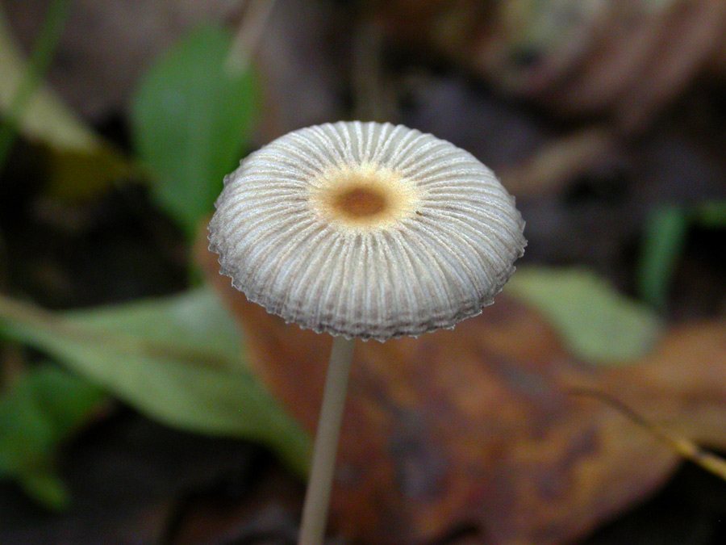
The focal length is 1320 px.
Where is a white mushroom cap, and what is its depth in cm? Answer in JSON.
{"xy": [366, 230], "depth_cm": 7.7}
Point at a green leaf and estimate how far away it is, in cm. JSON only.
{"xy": [193, 123], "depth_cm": 13.1}
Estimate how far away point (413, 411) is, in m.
0.110
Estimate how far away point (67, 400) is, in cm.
11.1
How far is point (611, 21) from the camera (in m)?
0.149
